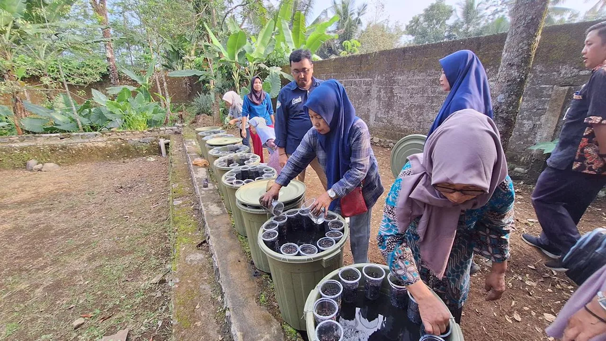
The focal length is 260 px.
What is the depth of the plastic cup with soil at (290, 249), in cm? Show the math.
Edge pixels: (279, 249), (299, 249)
True size ≈ 11.6 cm
Size in pixels = 299 - 279 = 20 px
Depth = focal length * true size / size in pixels = 260 * 11.6 / 20 = 150.8 cm
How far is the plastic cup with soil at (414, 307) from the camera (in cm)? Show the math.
Edge pixels: (408, 290), (415, 323)
True size ≈ 14.4 cm
Size in pixels = sqrt((415 - 408)^2 + (323 - 290)^2) = 34 px
Depth = focal length * true size / size in pixels = 260 * 14.4 / 34 = 110.1 cm
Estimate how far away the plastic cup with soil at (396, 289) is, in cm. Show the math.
Edge pixels: (391, 273), (395, 307)
True size ≈ 15.9 cm
Size in pixels = sqrt((395 - 391)^2 + (307 - 273)^2) = 34 px
Depth = focal length * true size / size in pixels = 260 * 15.9 / 34 = 121.6 cm
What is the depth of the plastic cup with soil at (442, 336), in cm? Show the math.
Edge pixels: (419, 332), (451, 332)
True size ≈ 11.7 cm
Size in pixels = 451 - 419 = 32 px
Depth = focal length * true size / size in pixels = 260 * 11.7 / 32 = 95.1 cm
